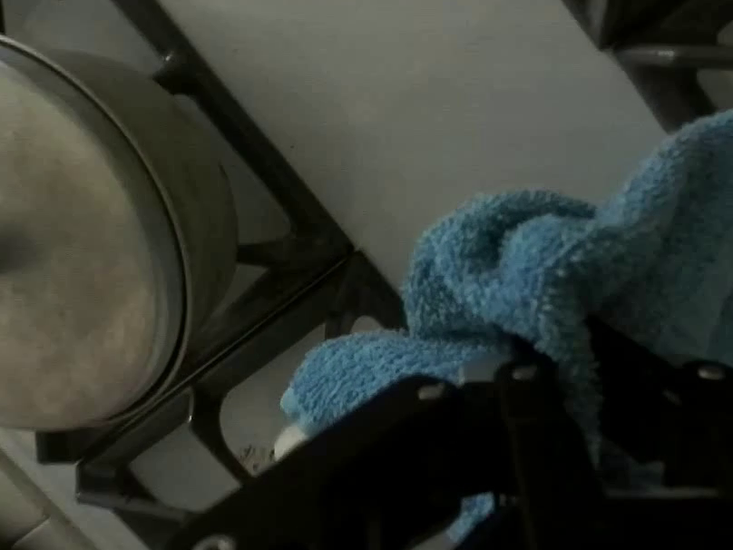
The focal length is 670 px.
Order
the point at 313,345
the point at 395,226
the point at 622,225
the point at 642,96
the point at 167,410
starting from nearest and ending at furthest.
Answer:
the point at 622,225 → the point at 642,96 → the point at 395,226 → the point at 313,345 → the point at 167,410

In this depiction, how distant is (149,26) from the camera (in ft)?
1.032

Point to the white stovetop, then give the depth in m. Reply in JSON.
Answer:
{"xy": [428, 69], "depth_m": 0.284}

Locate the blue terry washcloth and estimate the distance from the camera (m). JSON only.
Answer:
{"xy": [519, 270], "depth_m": 0.137}

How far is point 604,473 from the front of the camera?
0.418ft

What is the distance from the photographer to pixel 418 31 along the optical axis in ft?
0.915

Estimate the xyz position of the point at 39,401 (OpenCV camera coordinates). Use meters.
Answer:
(-0.133, 0.052, 0.289)

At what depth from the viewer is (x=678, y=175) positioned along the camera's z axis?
0.141 meters

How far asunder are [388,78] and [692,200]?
0.174 metres

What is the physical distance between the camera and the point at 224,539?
0.291ft

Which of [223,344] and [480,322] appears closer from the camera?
[480,322]

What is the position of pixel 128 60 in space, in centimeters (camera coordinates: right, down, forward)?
(-11.4, -10.4, 33.4)

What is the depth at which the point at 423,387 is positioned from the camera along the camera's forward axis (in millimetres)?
120

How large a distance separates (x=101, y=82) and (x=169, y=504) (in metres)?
0.312

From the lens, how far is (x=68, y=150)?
0.239 meters

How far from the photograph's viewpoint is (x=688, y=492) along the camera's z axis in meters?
0.091

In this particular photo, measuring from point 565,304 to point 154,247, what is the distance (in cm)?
16.4

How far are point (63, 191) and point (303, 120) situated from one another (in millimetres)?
110

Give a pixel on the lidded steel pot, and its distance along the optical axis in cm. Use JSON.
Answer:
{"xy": [21, 206], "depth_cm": 25.2}

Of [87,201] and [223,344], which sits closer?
[87,201]
